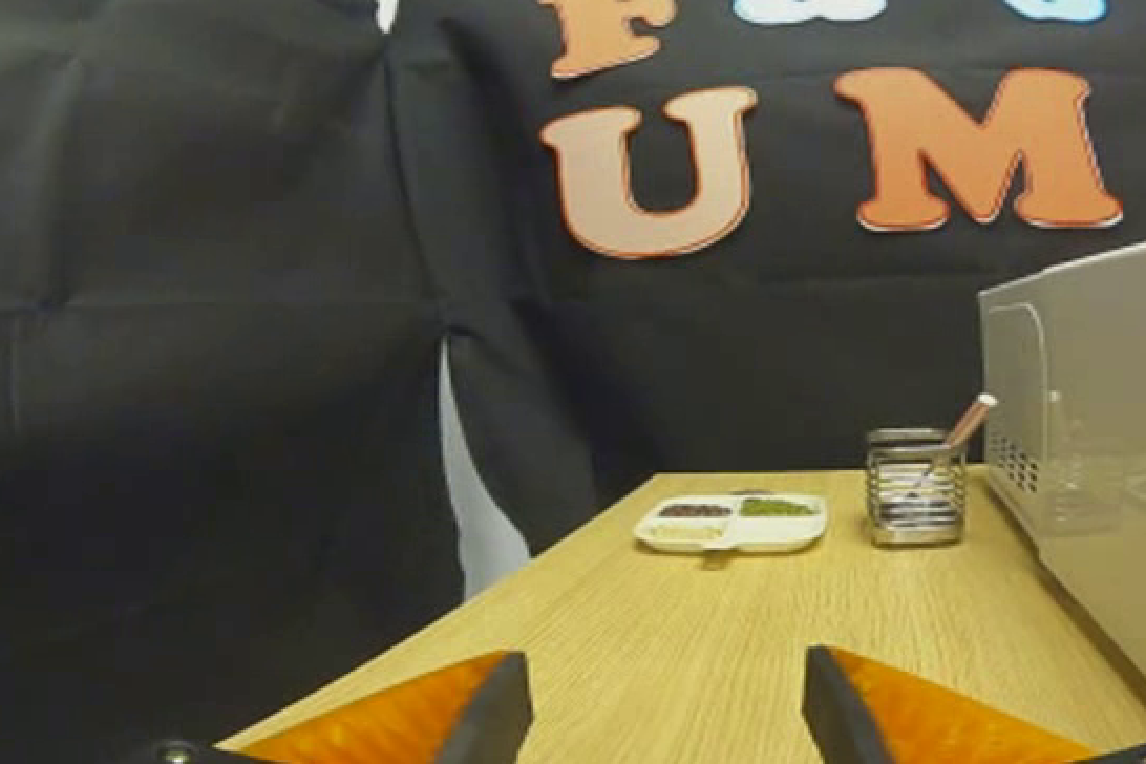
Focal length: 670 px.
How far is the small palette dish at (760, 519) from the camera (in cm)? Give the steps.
Actual size ≈ 16.8 cm
Opposite edges: (638, 524), (825, 520)
Size in pixels = sqrt((825 - 638)^2 + (524 - 520)^2) = 187 px
Distance from the camera = focal length * actual size / size in pixels = 670 * 16.8 / 187 = 60.2 cm
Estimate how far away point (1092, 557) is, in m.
0.32
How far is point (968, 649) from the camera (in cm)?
31.6
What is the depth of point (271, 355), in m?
0.75
